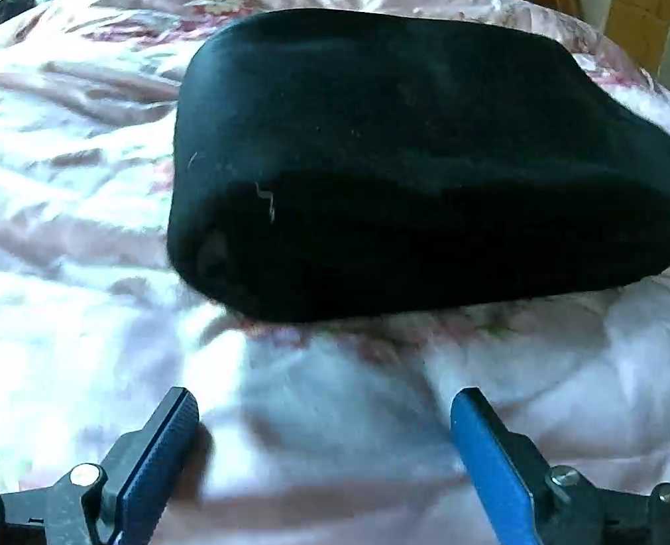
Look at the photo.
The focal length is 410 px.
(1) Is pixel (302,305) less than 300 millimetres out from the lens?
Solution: Yes.
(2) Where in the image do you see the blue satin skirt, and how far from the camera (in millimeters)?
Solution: Blue satin skirt not visible.
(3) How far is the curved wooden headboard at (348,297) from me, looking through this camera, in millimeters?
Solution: No curved wooden headboard in this image.
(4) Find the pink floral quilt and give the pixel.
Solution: (1,216)
